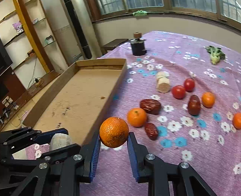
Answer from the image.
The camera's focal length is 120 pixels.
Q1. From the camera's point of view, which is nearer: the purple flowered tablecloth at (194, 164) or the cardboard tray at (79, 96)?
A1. The purple flowered tablecloth, it seems.

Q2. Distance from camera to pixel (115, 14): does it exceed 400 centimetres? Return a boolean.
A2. false

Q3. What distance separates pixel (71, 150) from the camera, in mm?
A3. 125 millimetres.

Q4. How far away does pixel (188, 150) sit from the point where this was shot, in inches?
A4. Close to 6.1 inches.

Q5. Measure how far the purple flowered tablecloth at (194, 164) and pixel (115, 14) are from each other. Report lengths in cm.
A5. Estimated: 204.1 centimetres.

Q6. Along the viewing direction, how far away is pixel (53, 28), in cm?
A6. 152.0 centimetres.

